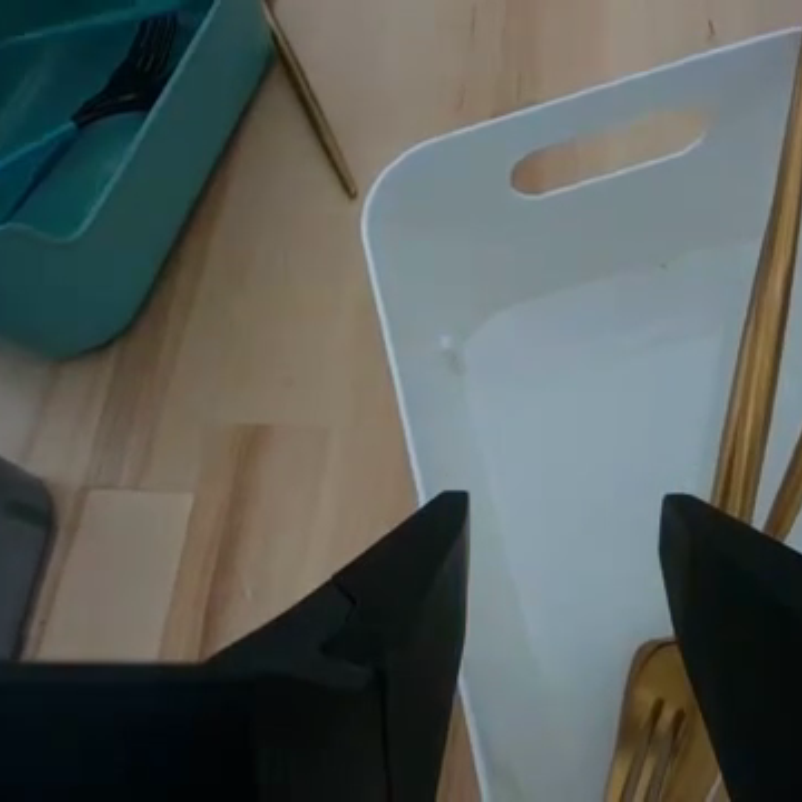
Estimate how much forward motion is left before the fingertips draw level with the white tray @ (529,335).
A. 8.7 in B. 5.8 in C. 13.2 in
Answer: B.
